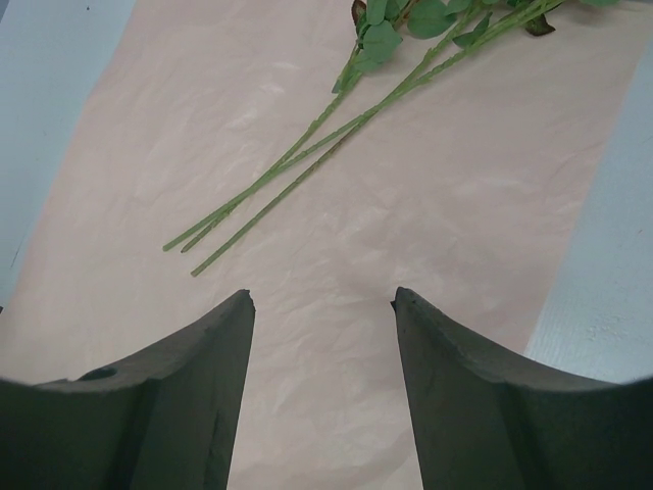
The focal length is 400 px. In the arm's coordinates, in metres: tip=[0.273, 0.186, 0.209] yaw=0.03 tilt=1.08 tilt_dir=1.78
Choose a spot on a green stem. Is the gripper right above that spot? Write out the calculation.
Green stem: pixel (511, 20)
Where the gripper would land: (399, 308)
Offset right in the picture ≈ 0.102 m
Offset up in the picture ≈ 0.229 m
Picture right, in the arm's axes = (cos(yaw), sin(yaw)) = (cos(0.03), sin(0.03)) = (1.000, 0.030)
Picture up, in the arm's axes = (-sin(yaw), cos(yaw)) = (-0.030, 1.000)
Move = offset right · picture right + offset up · picture up = 0.102 · (1.000, 0.030) + 0.229 · (-0.030, 1.000) = (0.095, 0.232) m
Goal = tip + move = (0.273, 0.186) + (0.095, 0.232) = (0.368, 0.418) m
Length of the move = √(0.095² + 0.232²) = 0.251 m
Lined up (within 0.02 m)? 0.251 ≥ 0.02, so no
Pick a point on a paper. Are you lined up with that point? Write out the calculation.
Paper: pixel (450, 203)
Where the gripper would land: (399, 308)
Offset right in the picture ≈ 0.046 m
Offset up in the picture ≈ 0.084 m
Picture right, in the arm's axes = (cos(yaw), sin(yaw)) = (cos(0.03), sin(0.03)) = (1.000, 0.030)
Picture up, in the arm's axes = (-sin(yaw), cos(yaw)) = (-0.030, 1.000)
Move = offset right · picture right + offset up · picture up = 0.046 · (1.000, 0.030) + 0.084 · (-0.030, 1.000) = (0.043, 0.085) m
Goal = tip + move = (0.273, 0.186) + (0.043, 0.085) = (0.316, 0.271) m
Length of the move = √(0.043² + 0.085²) = 0.095 m
Lined up (within 0.02 m)? 0.095 ≥ 0.02, so no
